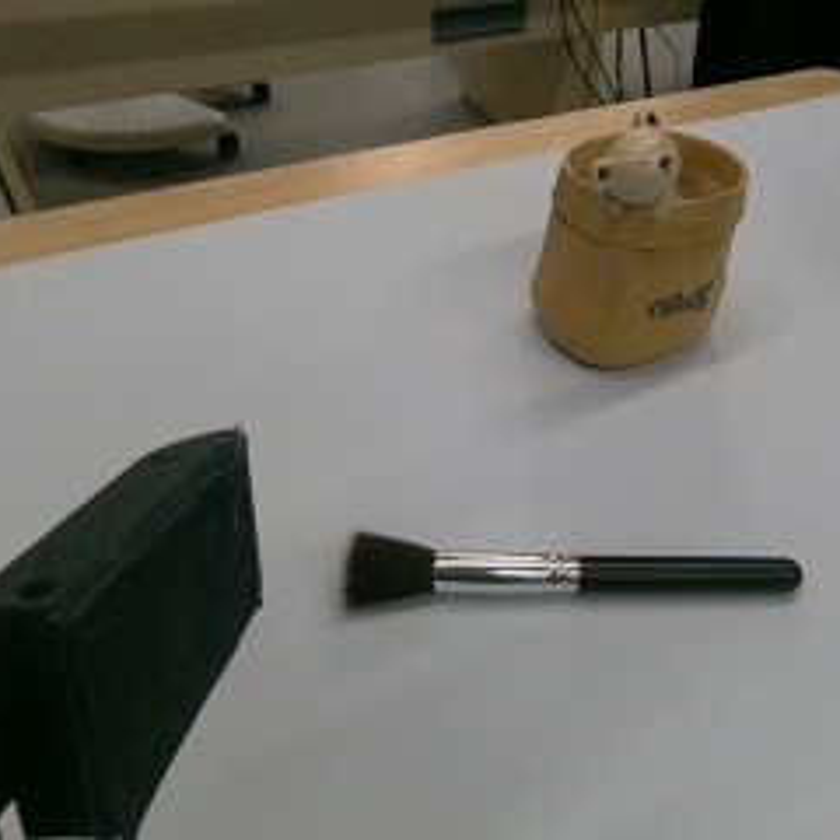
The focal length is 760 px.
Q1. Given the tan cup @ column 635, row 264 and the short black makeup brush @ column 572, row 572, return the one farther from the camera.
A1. It's the tan cup.

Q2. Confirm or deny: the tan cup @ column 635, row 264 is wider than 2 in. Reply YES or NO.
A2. YES

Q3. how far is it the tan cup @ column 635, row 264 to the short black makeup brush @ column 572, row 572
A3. It comes to 4.9 in.

